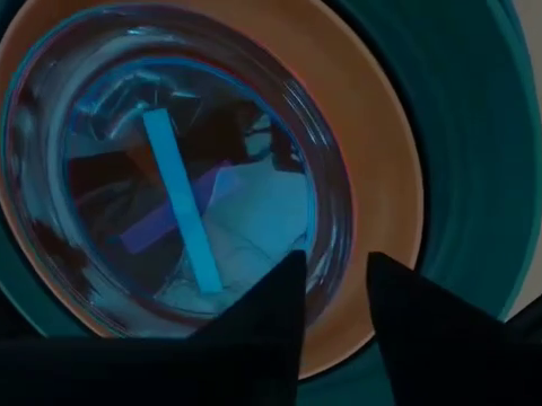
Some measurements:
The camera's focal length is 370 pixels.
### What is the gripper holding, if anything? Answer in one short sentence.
There is nothing between the gripper's fingers.

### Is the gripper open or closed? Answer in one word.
Open

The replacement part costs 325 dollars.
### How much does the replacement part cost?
325 dollars

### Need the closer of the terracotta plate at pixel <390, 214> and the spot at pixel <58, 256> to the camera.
terracotta plate at pixel <390, 214>

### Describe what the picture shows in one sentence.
A dim view from above shows a clear bowl with a few strips and a pale crumpled item inside, stacked on an orange dish and a larger teal dish, with dark gripper fingers at the bottom.

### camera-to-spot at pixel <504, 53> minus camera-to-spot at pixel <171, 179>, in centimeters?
-6.7

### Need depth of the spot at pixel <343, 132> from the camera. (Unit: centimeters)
13.6

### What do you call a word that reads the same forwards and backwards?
A palindrome

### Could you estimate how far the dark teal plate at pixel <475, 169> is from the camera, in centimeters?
11.7

